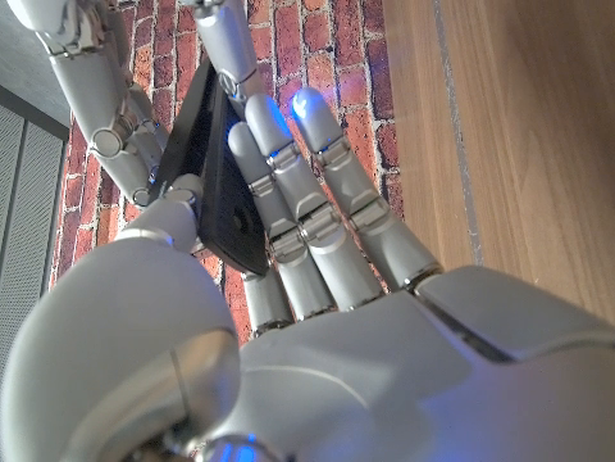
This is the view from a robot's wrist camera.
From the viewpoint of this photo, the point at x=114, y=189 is 68.1 cm away.
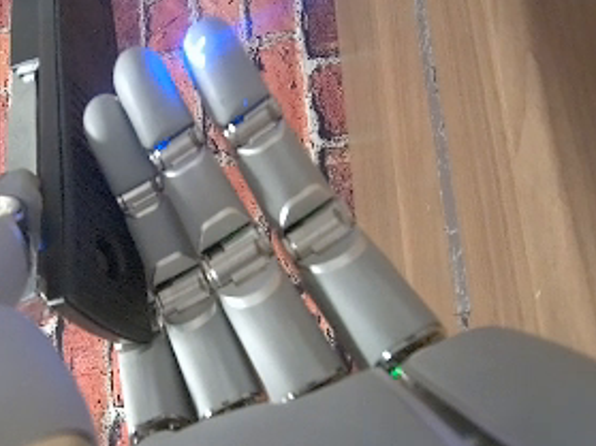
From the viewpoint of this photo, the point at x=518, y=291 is 25.6 cm away.
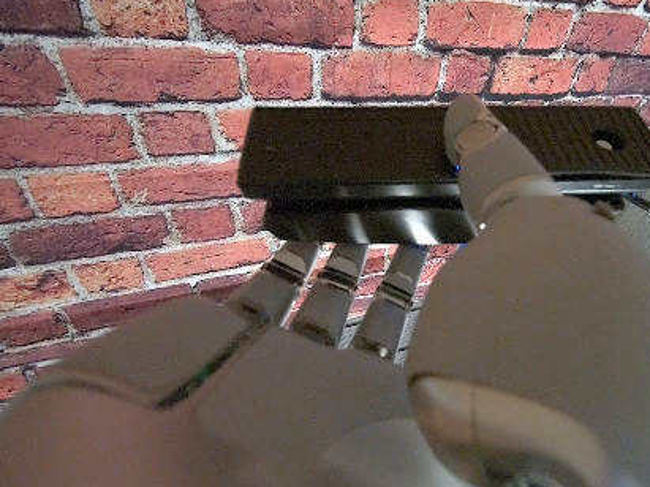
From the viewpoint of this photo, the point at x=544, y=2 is 52.4 cm away.
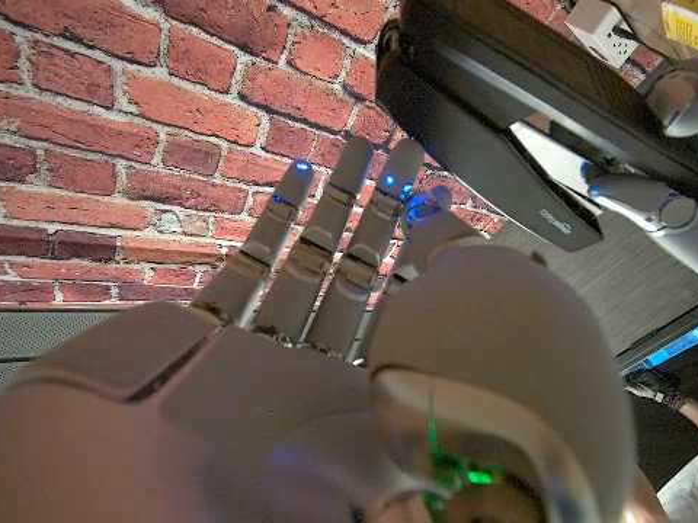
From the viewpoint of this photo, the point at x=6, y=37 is 38.0 cm away.
